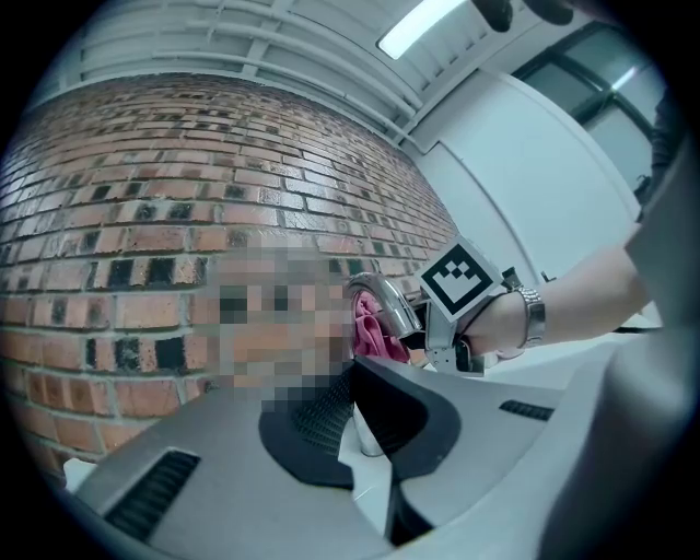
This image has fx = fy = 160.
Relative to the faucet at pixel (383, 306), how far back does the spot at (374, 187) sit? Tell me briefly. 500 millimetres, approximately.
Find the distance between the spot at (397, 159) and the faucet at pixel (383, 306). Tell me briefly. They're about 1444 millimetres apart.
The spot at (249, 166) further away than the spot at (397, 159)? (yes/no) no
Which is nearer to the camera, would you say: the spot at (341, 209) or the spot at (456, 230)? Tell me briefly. It's the spot at (341, 209).
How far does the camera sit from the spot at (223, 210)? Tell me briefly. 258 millimetres or so.
